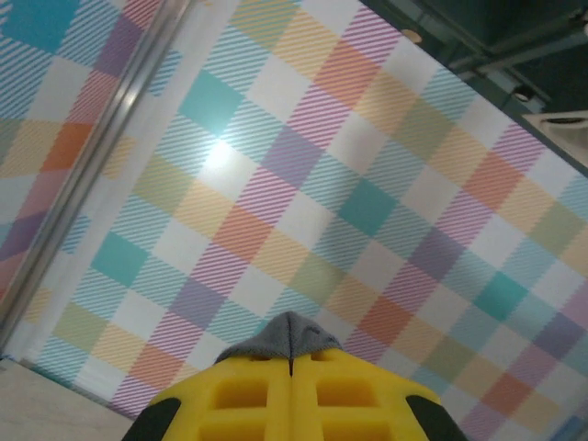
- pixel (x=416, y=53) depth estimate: 63.0cm
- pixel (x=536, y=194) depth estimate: 69.7cm
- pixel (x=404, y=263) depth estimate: 72.3cm
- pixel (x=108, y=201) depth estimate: 67.4cm
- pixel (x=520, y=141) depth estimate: 67.2cm
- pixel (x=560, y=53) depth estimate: 315.1cm
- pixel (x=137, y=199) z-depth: 67.5cm
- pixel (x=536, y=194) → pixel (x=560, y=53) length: 342.7cm
